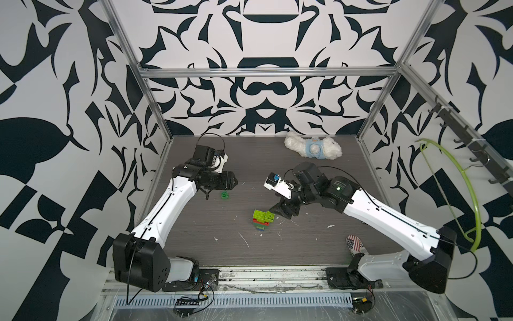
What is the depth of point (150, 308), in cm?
69.7
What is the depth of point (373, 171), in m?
1.136
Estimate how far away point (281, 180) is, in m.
0.620
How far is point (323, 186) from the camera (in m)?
0.556
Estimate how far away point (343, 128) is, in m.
1.244
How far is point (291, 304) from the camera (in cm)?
71.1
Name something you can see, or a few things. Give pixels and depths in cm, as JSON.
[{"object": "green plastic hanger", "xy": [422, 146], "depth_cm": 80.0}, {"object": "white plush toy", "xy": [314, 147], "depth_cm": 101.4}]
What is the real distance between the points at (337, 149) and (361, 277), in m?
0.589
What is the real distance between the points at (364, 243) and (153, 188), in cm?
102.8
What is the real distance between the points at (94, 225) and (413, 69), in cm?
138.3
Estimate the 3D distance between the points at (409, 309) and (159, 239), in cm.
85.9
